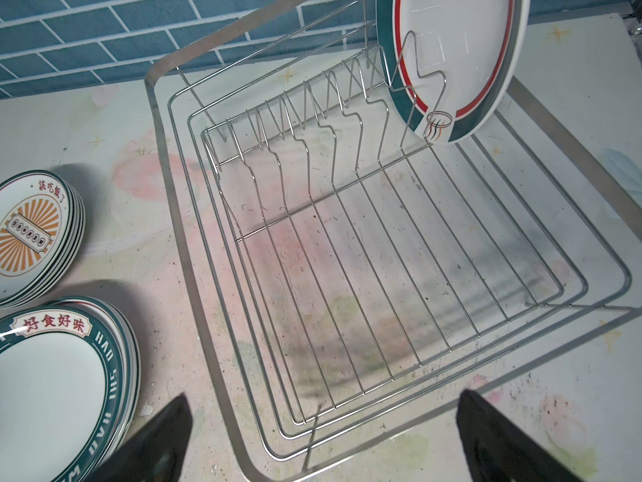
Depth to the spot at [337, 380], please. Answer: About 282 mm.
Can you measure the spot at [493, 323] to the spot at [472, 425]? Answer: About 239 mm.
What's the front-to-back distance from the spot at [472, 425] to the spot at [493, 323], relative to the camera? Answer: About 197 mm.
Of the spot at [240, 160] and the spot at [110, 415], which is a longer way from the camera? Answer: The spot at [240, 160].
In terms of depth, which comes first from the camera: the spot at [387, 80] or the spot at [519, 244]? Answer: The spot at [519, 244].
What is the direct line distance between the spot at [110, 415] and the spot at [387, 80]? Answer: About 476 mm.
